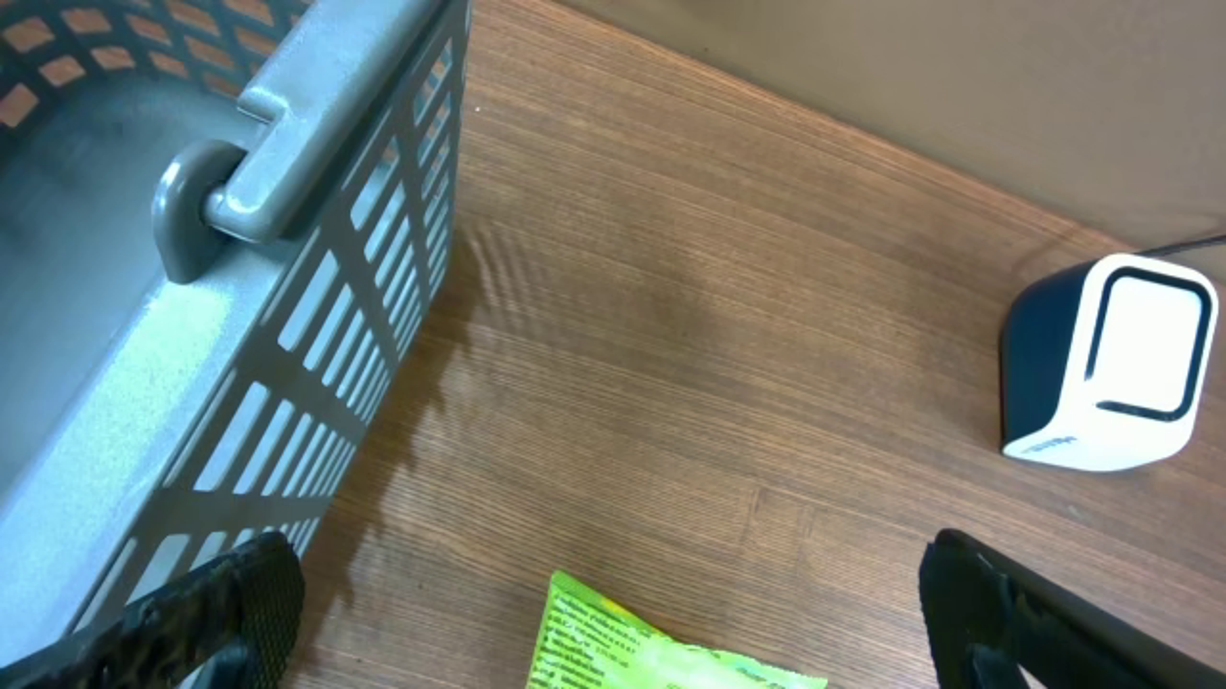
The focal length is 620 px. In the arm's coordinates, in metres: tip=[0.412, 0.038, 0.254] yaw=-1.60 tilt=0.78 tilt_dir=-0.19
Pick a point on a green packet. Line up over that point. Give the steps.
Green packet: pixel (602, 651)
Spot straight below the gripper: (535, 551)
Error right in the image ~ 0.034 m
Error up in the image ~ -0.047 m
Image right, in the arm's axes = (cos(yaw), sin(yaw)) = (cos(-1.60), sin(-1.60)) = (-0.029, -1.000)
Image up, in the arm's axes = (-sin(yaw), cos(yaw)) = (1.000, -0.029)
Move = error right * image right + error up * image up = 0.034 * (-0.029, -1.000) + (-0.047) * (1.000, -0.029) = (-0.048, -0.033) m
Goal = tip + move = (0.412, 0.038) + (-0.048, -0.033) = (0.364, 0.005) m
Length of the move = sqrt((-0.048)**2 + (-0.033)**2) = 0.058 m
Lined up before moving (within 0.02 m)? 0.058 >= 0.02, so no
